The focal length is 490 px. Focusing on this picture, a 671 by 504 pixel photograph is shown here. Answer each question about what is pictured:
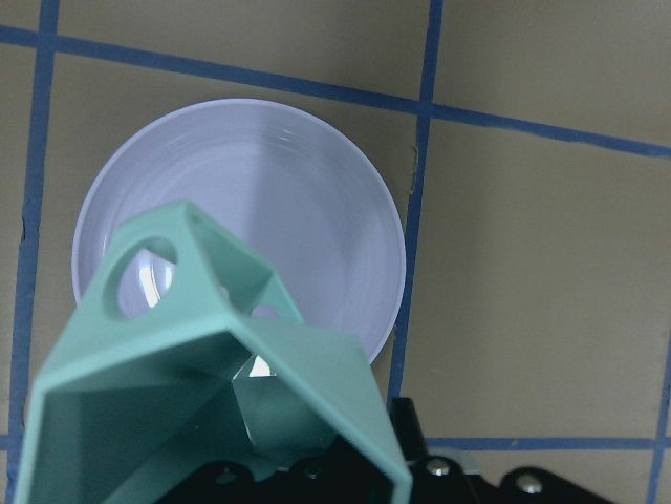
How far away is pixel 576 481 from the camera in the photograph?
1.290 ft

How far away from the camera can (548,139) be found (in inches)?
14.33

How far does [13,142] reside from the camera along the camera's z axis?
0.286 m

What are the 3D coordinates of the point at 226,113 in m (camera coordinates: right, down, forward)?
(-0.067, -0.084, 0.292)

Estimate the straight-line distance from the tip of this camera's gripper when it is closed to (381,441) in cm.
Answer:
4.8

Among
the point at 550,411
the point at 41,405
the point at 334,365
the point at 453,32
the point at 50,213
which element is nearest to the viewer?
the point at 41,405

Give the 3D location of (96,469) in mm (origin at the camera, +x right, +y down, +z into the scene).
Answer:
(-60, 54, 121)

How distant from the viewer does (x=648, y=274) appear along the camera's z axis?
394mm

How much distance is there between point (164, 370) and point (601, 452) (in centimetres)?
39.8

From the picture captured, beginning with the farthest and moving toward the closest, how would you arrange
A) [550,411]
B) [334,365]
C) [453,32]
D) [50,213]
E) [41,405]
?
[550,411] → [453,32] → [50,213] → [334,365] → [41,405]

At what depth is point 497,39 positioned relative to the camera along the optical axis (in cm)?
34.8

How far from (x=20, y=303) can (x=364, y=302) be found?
0.213 meters

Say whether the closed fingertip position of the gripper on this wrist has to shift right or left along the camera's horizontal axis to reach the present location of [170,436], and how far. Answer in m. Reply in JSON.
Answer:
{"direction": "left", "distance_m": 0.066}

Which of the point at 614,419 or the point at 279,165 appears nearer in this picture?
the point at 279,165

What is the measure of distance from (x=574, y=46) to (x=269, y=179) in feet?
0.821

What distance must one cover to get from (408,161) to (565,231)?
0.138m

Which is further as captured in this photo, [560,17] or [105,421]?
[560,17]

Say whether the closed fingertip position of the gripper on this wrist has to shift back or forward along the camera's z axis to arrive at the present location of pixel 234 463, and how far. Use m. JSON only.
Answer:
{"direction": "back", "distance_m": 0.047}

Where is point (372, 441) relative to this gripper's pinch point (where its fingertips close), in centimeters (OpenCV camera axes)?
(-0.5, -1.5, -4.9)

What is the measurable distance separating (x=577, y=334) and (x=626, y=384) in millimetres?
66

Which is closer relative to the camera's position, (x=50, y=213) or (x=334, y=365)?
(x=334, y=365)

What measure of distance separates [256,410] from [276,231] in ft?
0.484

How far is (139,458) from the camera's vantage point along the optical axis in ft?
0.454

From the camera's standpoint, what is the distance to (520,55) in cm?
35.4

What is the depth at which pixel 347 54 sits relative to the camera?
0.325 m

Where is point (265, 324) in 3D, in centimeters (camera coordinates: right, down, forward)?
(-1.7, 1.7, 11.6)

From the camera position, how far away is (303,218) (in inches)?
12.62
